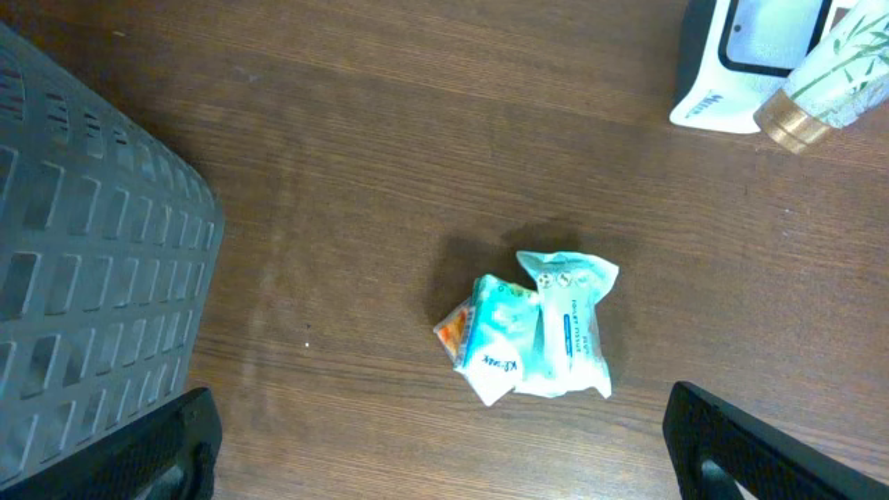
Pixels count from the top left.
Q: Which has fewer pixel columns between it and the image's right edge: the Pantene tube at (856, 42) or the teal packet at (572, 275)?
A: the Pantene tube
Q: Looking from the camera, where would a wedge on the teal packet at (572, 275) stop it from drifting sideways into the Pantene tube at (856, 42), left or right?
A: right
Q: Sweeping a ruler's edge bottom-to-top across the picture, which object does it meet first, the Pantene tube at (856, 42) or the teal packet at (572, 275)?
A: the teal packet
